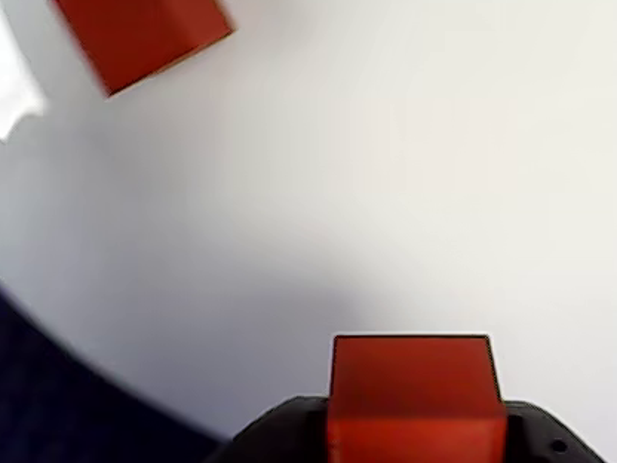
Q1. Point (488,253) from point (470,63), distance?
[1] 1.7 in [2] 2.7 in [3] 1.0 in [4] 4.3 in
A1. [1] 1.7 in

Q2. Point (478,69) from point (418,261), distance?
[1] 1.8 in [2] 1.0 in
A2. [1] 1.8 in

Q3. Point (579,95) from point (506,175), distance?
A3. 0.9 in

Q4. Give me the range from the camera to point (518,6).
[1] 6.1 in [2] 1.6 in [3] 12.1 in [4] 3.1 in
A4. [1] 6.1 in

Q5. camera to point (478,69) distance pls
[1] 9.9 in [2] 23.8 in [3] 6.4 in [4] 15.4 in
A5. [3] 6.4 in

Q6. What's the depth to point (488,253)?
[1] 6.9 in [2] 13.8 in
A6. [1] 6.9 in

Q7. If I'm looking through this camera, how far away is point (579,95)?
[1] 6.2 in [2] 11.3 in
A7. [1] 6.2 in

